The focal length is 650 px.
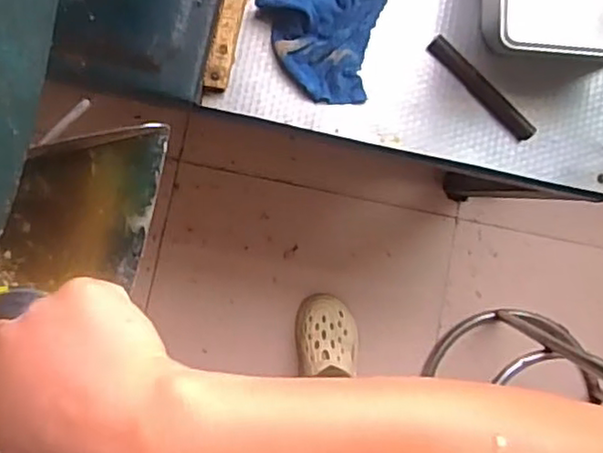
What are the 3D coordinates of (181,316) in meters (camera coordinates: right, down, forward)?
(-0.252, 0.181, 1.382)

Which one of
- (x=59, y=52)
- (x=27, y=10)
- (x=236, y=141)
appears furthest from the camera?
(x=236, y=141)

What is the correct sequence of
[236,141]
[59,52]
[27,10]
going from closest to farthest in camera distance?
[27,10] < [59,52] < [236,141]

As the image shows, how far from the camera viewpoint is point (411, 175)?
1.385m

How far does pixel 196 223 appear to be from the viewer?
1.371m

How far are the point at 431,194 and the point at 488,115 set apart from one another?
1.762ft

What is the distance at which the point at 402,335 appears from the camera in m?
1.372

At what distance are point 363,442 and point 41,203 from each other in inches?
12.35

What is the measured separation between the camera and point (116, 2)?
76.5 cm

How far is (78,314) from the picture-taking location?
0.311 meters

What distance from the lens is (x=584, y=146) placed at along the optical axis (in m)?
0.882

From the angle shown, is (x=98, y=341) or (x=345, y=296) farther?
(x=345, y=296)

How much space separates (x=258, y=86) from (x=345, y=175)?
548mm

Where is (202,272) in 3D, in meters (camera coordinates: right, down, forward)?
(-0.210, 0.092, 1.380)

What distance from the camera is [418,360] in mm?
1371

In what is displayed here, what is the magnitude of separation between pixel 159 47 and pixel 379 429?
63.0 centimetres

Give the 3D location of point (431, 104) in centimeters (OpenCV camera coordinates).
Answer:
(17.4, -16.4, 85.6)

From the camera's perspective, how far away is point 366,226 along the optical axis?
4.492 feet

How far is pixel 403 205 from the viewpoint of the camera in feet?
4.511

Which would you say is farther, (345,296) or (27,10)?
(345,296)

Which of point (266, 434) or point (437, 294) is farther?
point (437, 294)

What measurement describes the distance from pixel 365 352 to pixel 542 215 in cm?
49.5

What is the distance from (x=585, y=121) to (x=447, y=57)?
20.9 cm
